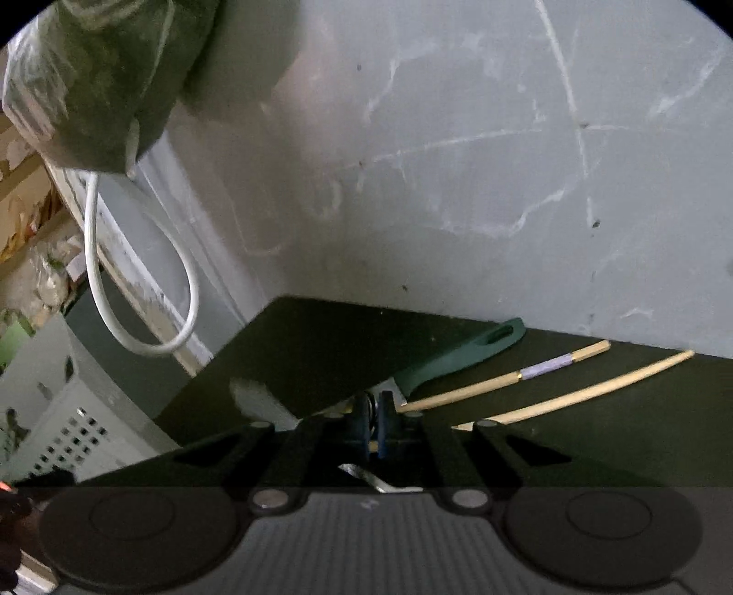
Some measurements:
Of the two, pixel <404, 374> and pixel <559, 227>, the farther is pixel <404, 374>.
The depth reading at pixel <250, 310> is 56 cm.
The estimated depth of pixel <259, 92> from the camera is 22 cm.
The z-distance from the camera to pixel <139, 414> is 20 cm.
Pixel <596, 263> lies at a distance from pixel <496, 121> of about 10 cm.
